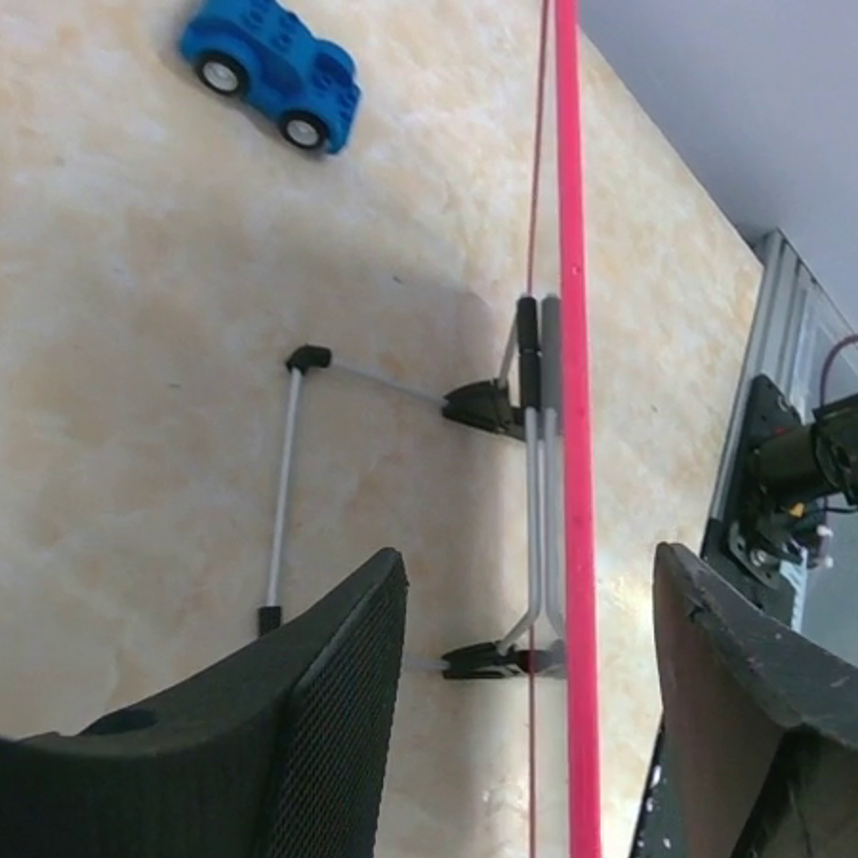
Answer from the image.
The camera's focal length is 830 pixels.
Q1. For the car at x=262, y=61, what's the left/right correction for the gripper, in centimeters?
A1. 13.9cm to the left

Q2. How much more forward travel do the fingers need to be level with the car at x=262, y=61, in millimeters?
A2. 347mm

